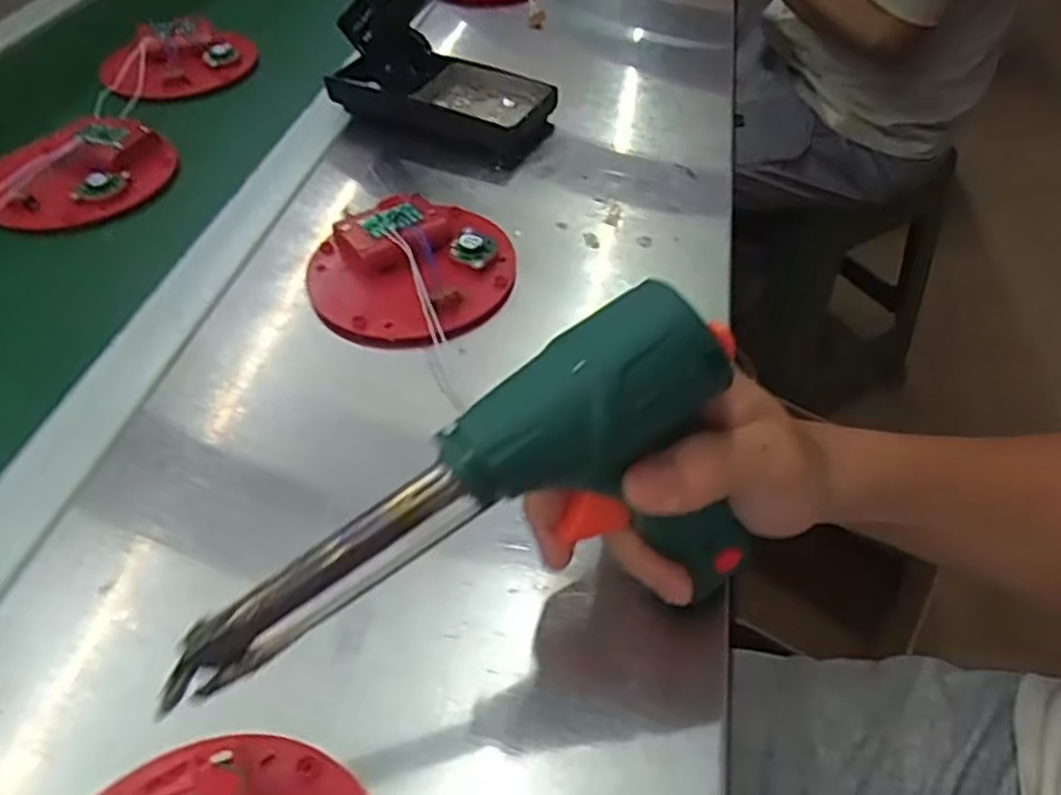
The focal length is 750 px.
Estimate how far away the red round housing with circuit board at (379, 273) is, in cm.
44.2
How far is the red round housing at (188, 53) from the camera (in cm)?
64.1
